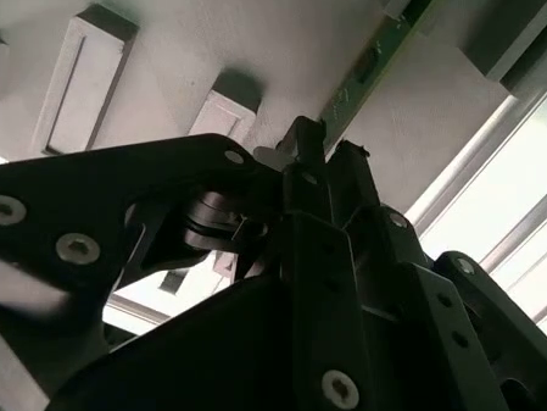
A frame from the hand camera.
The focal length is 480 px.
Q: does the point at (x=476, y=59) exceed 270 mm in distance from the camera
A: no
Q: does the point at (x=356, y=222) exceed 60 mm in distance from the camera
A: yes
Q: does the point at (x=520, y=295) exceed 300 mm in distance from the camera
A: no
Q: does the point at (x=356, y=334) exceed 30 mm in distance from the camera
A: yes
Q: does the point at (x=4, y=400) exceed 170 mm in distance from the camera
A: no
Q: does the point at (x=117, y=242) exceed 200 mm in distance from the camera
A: no
